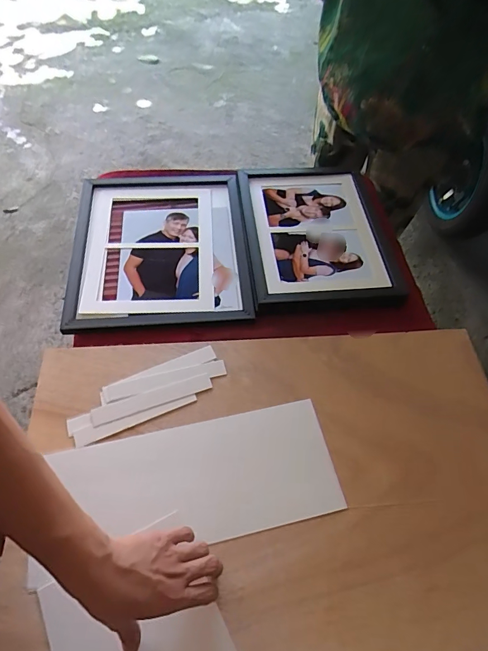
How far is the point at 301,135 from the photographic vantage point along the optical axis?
7.340 feet

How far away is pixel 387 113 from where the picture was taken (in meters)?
0.85

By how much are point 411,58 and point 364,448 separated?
0.70 m

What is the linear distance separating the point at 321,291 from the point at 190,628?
49.9 centimetres

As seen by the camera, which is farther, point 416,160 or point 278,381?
point 416,160

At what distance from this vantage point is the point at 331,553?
1.630 feet

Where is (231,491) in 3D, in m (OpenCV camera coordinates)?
(-0.017, 0.220, 0.534)

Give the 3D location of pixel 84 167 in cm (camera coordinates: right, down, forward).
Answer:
(-75.4, -74.6, 189.5)

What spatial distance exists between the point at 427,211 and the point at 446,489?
1.51m

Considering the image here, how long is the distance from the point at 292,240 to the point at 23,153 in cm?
194.1

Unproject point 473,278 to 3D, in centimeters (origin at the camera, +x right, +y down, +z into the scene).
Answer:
(95.4, -19.6, 166.4)

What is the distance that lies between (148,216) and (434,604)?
2.503 feet

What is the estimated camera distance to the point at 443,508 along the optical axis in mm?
526

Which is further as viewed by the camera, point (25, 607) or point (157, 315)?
point (157, 315)

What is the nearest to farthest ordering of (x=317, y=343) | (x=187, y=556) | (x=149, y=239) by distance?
(x=187, y=556) → (x=317, y=343) → (x=149, y=239)

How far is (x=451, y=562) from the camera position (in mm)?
496

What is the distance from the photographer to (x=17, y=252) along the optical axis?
1.72 meters

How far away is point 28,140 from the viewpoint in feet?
6.87

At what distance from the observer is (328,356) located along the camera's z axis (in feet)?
2.07

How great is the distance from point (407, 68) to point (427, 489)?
737mm

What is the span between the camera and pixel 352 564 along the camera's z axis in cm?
49.3

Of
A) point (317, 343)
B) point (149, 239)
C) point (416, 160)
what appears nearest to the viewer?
point (317, 343)

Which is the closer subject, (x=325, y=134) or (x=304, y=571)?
(x=304, y=571)
